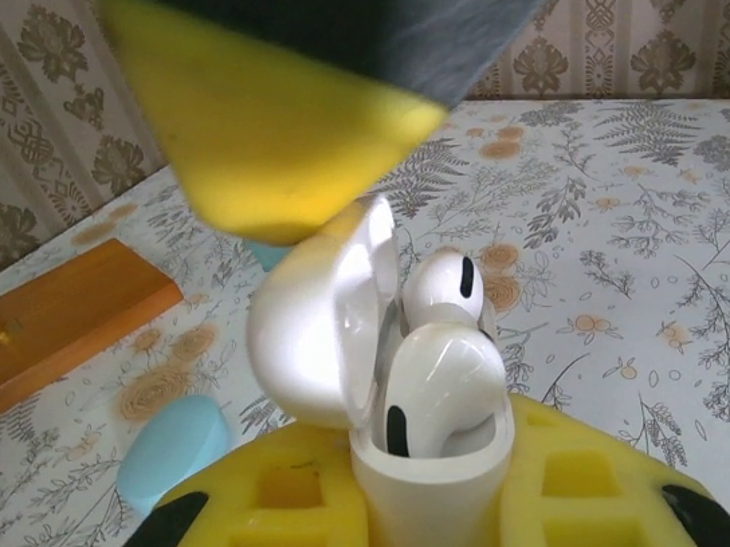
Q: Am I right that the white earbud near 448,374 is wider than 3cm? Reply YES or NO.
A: NO.
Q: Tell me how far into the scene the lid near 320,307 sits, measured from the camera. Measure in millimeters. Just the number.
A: 58
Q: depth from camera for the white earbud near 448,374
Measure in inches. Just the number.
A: 2.4
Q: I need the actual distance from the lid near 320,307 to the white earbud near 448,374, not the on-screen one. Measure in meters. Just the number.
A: 0.017
